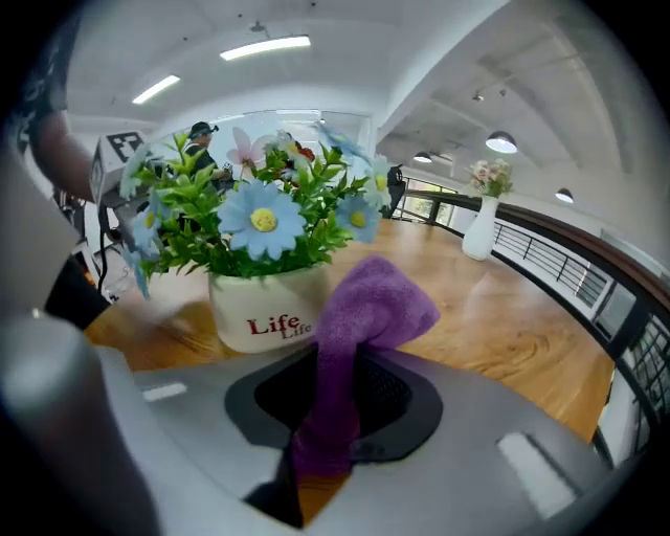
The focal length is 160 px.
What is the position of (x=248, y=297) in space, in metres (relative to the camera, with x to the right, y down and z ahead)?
(-0.070, 0.025, 0.113)

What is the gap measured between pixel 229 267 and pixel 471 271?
1.594 ft

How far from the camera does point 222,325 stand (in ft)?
0.409

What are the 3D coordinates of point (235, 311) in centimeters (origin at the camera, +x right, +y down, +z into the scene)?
(-8.6, 3.8, 11.6)

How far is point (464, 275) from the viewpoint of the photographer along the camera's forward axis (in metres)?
0.311

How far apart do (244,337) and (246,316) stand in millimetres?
24

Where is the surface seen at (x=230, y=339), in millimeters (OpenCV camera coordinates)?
(-102, 71, 126)

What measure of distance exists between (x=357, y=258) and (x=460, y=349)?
251mm

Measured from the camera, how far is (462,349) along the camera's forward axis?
14.4 centimetres

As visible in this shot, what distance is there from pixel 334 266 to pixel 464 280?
11.30 inches

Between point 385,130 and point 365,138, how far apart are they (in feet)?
1.351

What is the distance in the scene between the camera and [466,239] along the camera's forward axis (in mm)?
442

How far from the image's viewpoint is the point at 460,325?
17.8 cm

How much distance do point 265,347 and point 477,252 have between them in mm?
596

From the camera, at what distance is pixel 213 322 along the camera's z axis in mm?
149

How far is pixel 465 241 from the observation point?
446mm

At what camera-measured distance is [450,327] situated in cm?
17.5

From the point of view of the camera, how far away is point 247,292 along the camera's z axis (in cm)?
11.2
